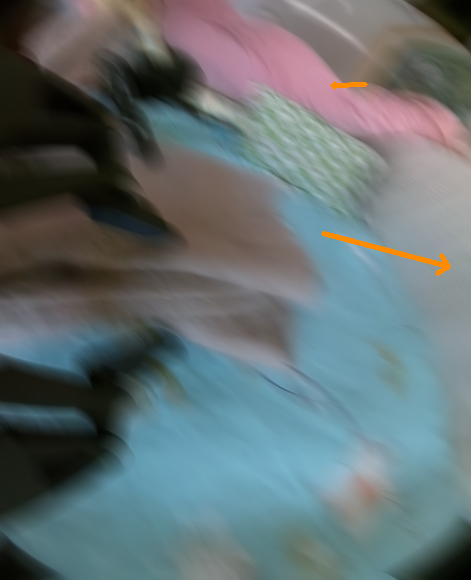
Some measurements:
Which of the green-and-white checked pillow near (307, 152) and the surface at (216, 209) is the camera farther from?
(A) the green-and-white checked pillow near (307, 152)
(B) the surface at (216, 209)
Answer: A
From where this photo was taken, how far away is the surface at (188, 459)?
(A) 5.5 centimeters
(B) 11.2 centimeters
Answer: B
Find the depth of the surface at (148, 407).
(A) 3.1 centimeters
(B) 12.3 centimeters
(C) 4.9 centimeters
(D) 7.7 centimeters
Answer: B
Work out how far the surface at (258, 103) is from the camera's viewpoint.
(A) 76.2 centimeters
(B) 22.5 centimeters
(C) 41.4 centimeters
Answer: C
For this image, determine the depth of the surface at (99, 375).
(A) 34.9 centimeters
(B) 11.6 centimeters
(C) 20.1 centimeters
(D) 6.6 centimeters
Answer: D
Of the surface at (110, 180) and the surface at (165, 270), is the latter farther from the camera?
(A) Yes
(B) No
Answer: A
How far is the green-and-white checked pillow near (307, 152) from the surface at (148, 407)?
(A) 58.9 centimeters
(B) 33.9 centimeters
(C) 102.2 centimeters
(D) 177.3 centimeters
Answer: A
